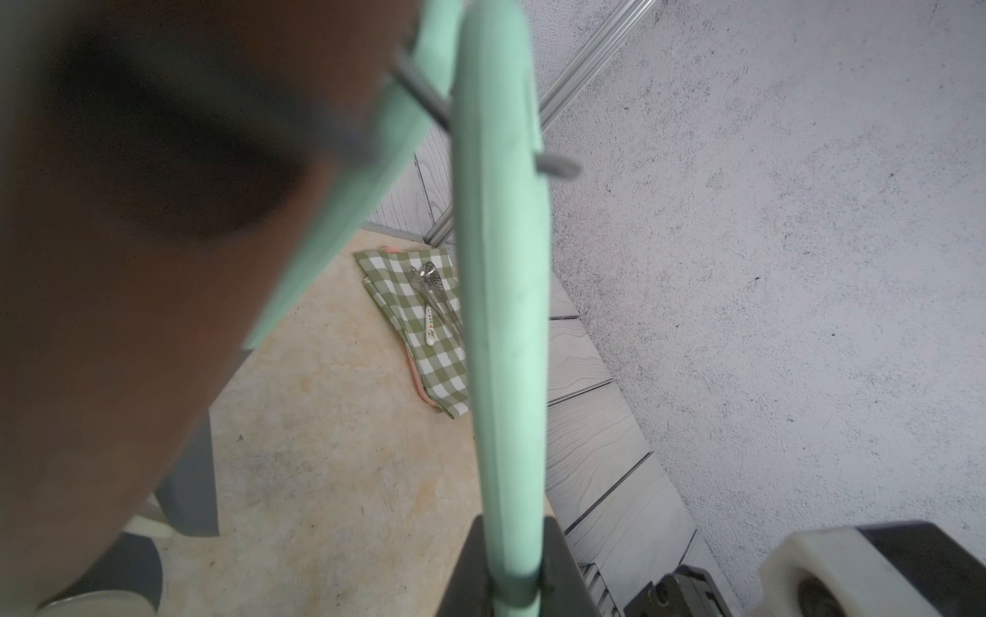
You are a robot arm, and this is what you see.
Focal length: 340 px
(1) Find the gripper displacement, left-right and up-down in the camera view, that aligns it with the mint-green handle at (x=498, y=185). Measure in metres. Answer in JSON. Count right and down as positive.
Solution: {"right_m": -0.001, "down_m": -0.083}
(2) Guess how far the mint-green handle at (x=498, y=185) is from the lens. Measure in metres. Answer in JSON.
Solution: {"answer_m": 0.045}
